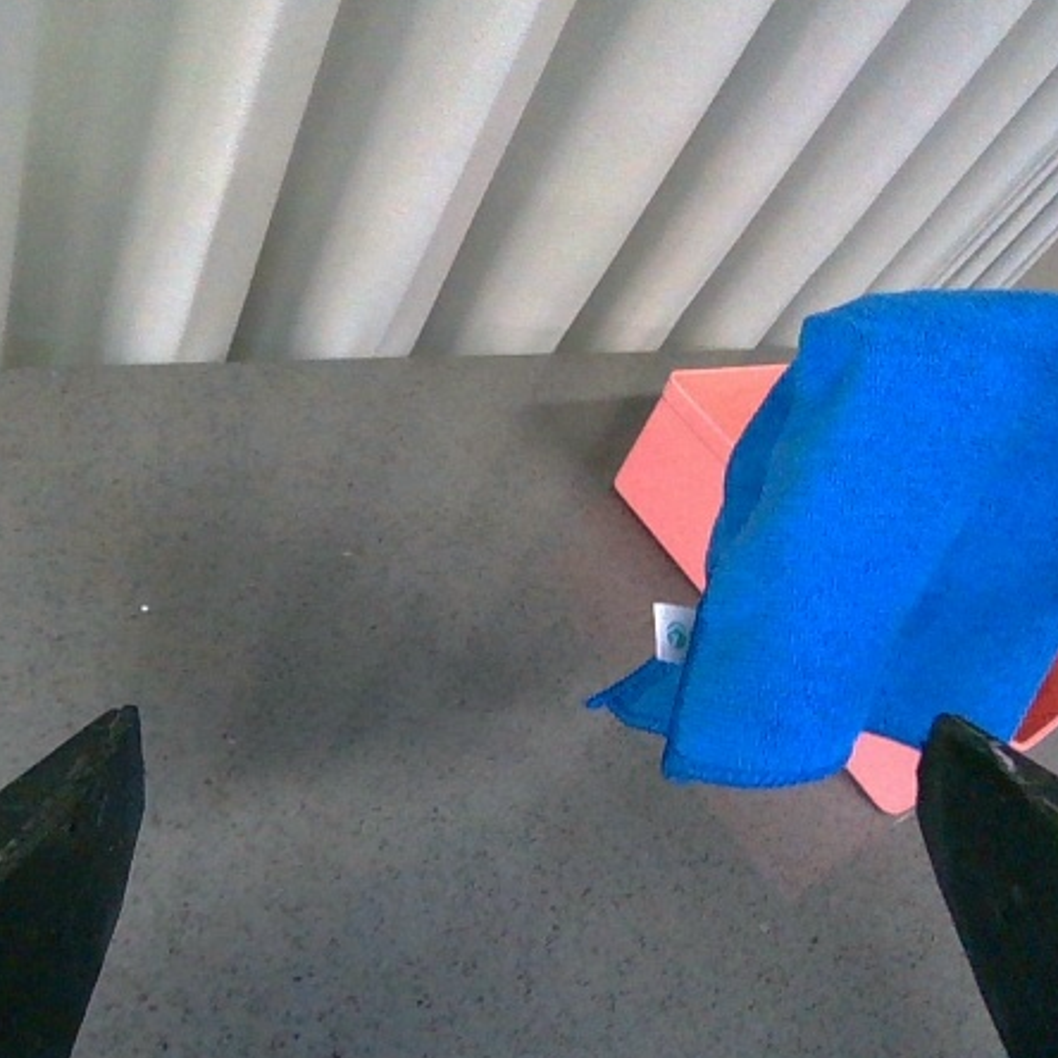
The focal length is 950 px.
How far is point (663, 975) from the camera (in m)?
0.460
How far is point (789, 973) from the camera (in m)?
0.487
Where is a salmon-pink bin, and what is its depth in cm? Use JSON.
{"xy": [687, 475], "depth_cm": 68.1}
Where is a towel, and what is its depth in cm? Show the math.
Pixel: (913, 563)
Edges: (764, 785), (1041, 296)
Apparent size = √((1041 − 764)² + (785 − 296)²) = 562 px
Physical size ≈ 19.4 cm
Depth = focal length × physical size / apparent size = 950 × 19.4 / 562 = 32.8 cm
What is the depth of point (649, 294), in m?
0.869
